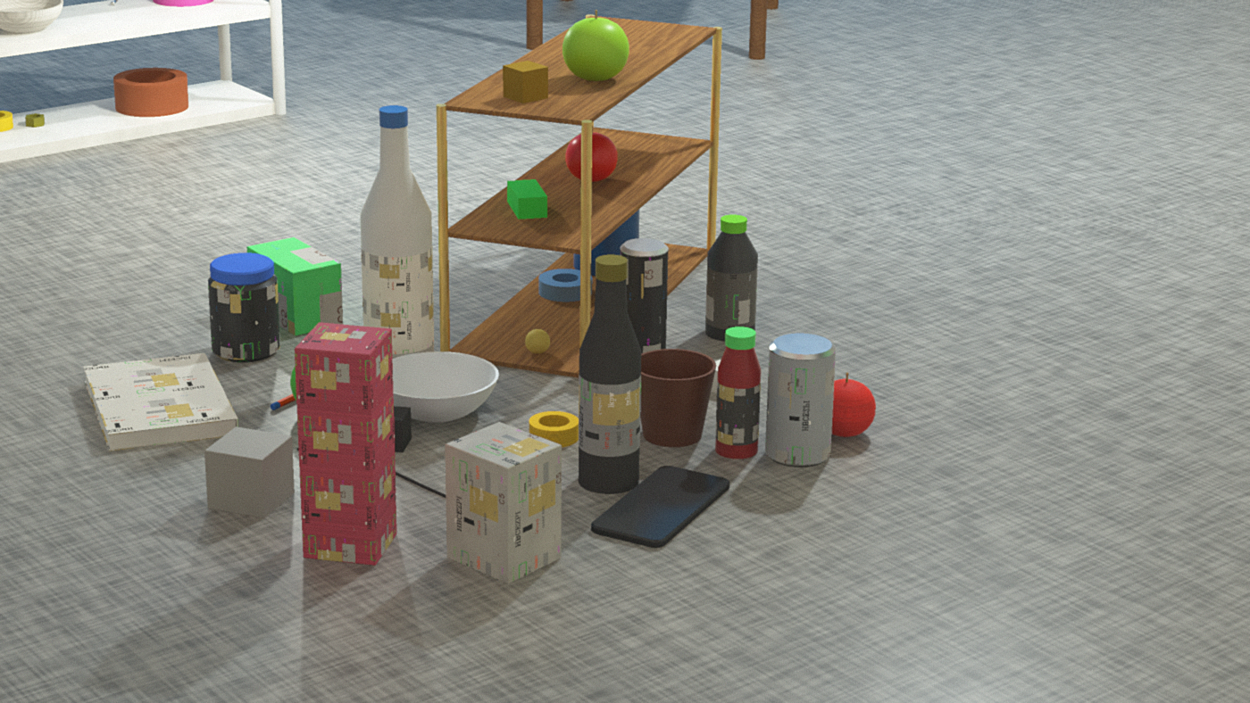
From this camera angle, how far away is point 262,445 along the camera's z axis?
2152mm

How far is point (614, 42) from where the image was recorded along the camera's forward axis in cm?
249.3

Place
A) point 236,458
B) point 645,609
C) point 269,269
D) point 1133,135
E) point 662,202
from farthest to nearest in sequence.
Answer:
point 1133,135 → point 662,202 → point 269,269 → point 236,458 → point 645,609

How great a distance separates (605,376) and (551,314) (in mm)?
499

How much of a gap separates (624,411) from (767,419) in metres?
0.175

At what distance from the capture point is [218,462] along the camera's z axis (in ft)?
7.019

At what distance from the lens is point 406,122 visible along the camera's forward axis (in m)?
2.373

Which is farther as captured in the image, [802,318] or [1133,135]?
[1133,135]

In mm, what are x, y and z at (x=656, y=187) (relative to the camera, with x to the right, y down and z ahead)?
(37, -191, 2639)

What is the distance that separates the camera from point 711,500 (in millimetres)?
2181

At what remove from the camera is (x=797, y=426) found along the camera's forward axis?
225.0cm

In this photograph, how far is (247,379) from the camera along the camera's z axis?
2.465m

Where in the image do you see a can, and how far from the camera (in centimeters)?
[647, 291], 248.4 centimeters

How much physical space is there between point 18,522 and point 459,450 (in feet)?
1.450

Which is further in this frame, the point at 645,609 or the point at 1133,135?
the point at 1133,135

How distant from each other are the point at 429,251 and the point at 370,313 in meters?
0.093

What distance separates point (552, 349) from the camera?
254.7cm

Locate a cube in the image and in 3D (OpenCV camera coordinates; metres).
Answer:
[249, 472], at (-0.353, 0.114, 2.131)

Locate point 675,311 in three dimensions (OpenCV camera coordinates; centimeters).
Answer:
(6.0, -4.7, 268.0)
